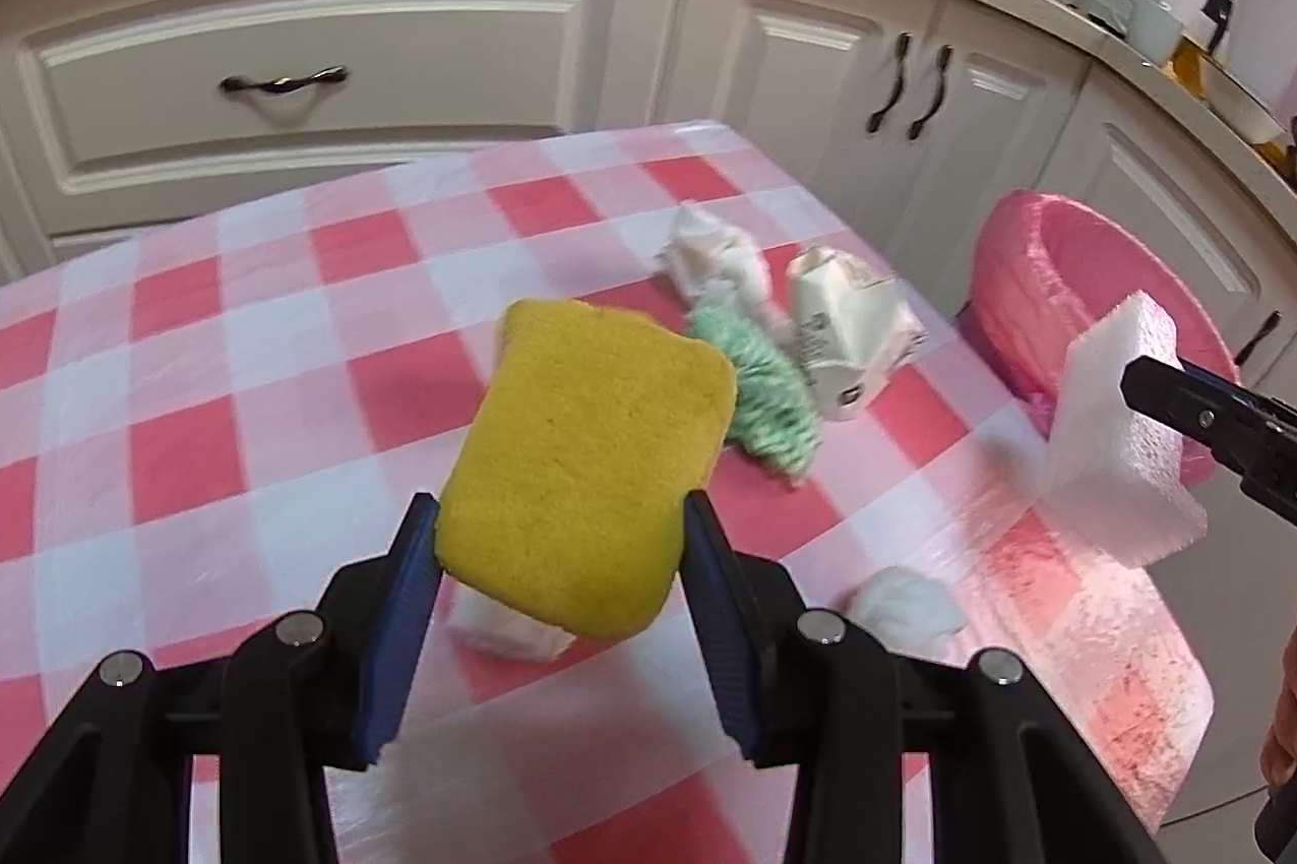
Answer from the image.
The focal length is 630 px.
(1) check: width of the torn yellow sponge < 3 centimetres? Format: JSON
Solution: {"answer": false}
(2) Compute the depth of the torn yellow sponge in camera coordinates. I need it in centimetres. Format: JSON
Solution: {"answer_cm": 12.4}
